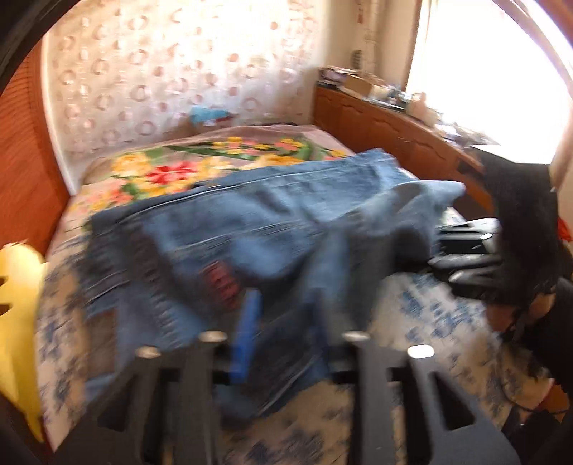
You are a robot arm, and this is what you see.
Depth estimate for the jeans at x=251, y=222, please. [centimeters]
21 cm
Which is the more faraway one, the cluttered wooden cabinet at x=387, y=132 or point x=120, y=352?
The cluttered wooden cabinet at x=387, y=132
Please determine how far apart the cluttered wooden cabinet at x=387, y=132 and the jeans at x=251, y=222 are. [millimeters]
1526 mm
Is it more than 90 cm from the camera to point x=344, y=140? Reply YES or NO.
YES
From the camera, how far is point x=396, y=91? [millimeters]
1345 mm
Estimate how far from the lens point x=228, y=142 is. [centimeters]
104 cm
